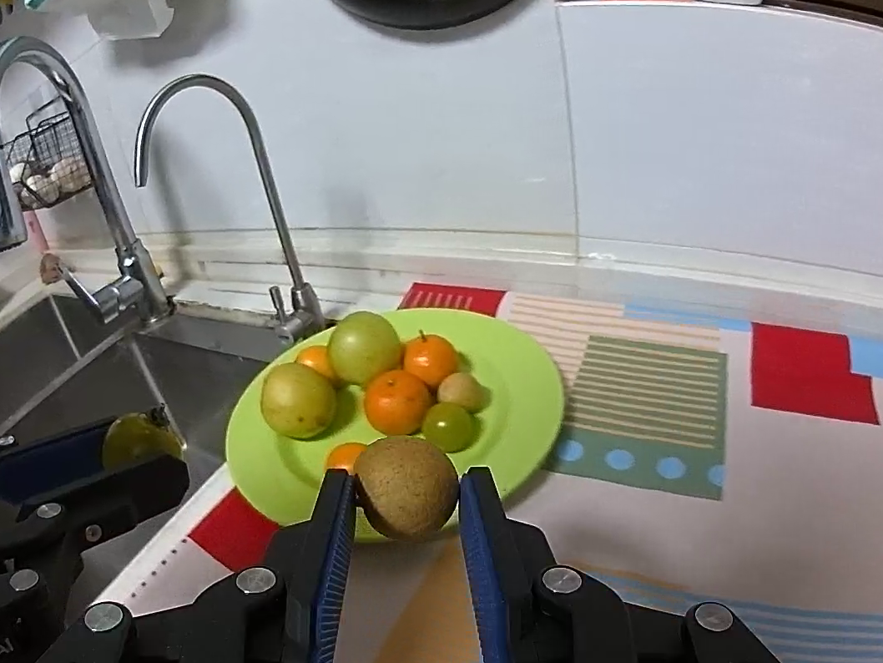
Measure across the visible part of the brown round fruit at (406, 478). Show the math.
Actual size ≈ 2.6 cm
Edge pixels: (398, 436), (419, 540)
Size in pixels = √((419 - 398)² + (540 - 436)²) = 106 px
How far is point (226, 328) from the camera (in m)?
0.535
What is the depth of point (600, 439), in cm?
28.8
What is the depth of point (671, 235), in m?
0.350
